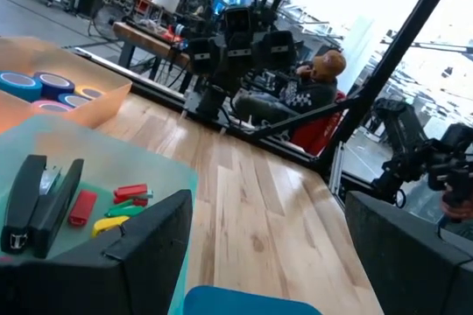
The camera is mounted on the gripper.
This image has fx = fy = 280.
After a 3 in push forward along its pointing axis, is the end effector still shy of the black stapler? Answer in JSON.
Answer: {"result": true}
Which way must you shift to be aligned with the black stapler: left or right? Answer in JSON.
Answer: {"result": "left"}
